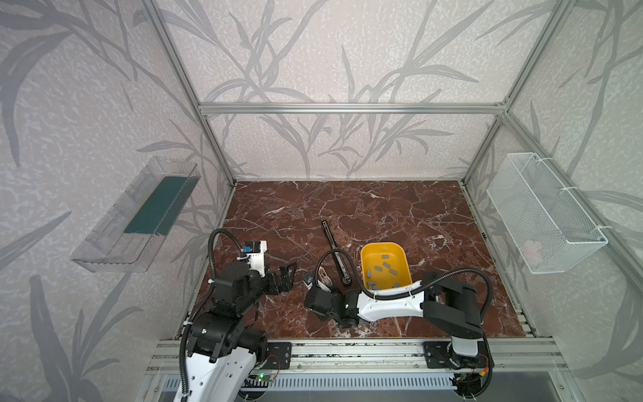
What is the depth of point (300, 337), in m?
0.79
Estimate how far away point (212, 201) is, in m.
1.12
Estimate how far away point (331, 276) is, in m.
0.92
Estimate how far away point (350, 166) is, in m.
1.23
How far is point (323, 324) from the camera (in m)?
0.82
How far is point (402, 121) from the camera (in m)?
1.04
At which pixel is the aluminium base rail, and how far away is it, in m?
(278, 353), 0.756 m
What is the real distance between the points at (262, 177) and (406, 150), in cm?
73.1
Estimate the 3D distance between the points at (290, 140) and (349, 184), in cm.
34.9
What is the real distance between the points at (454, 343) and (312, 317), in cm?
44.0
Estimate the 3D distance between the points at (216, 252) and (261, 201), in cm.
29.7
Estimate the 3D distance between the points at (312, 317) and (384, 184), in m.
0.69
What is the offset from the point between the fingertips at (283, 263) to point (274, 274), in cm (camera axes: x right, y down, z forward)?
0.2, 0.0, -10.7
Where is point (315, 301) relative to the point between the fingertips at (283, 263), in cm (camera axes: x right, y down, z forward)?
10.3, 7.0, -9.8
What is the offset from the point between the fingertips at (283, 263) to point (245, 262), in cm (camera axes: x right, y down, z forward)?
-4.6, -4.6, -17.0
